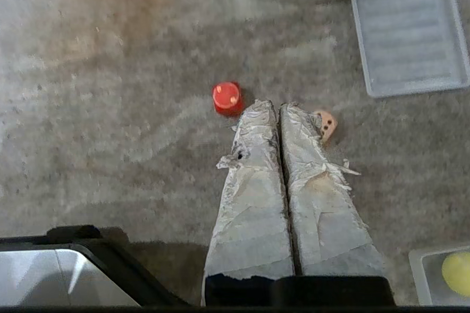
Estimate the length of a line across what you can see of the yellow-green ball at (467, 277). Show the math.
Actual size ≈ 6.7 cm
Endpoints: (467, 251), (467, 296)
Size in pixels = 296 - 251 = 45 px
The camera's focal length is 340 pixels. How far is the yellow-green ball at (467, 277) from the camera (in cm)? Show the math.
Depth = focal length * actual size / size in pixels = 340 * 6.7 / 45 = 50.6 cm
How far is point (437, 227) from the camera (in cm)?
58.3
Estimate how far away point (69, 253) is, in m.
0.373
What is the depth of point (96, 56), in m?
0.692
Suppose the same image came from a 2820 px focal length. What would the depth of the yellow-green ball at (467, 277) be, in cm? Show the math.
Depth = focal length * actual size / size in pixels = 2820 * 6.7 / 45 = 419.9 cm
